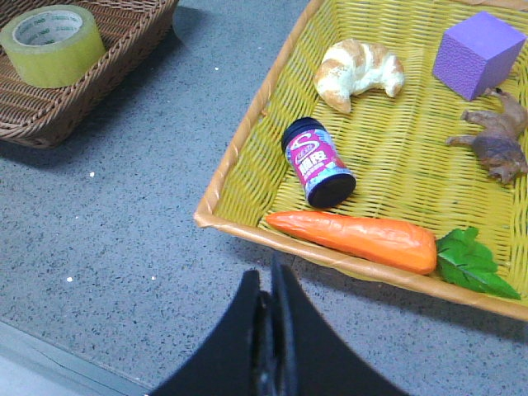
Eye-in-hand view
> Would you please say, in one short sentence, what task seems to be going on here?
The robot seems to be sorting or moving objects between two containers.
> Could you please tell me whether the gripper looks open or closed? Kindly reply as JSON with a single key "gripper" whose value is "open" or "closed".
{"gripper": "closed"}
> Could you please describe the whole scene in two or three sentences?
A yellow tray with a light wooden rim sits on a speckled grey surface, holding a croissant, a purple cube, a brown animal-like toy, a dark can with a colourful label and an orange carrot with green leaves. At the upper left is a brown woven basket with a roll of yellowish-green tape in it. Dark gripper fingers reach in from the bottom of the view.
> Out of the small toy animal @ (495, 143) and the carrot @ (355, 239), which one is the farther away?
small toy animal
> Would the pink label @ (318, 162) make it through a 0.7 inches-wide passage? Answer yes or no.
no
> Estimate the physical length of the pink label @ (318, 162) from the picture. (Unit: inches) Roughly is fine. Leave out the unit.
3
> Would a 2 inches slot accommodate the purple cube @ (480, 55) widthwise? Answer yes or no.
no
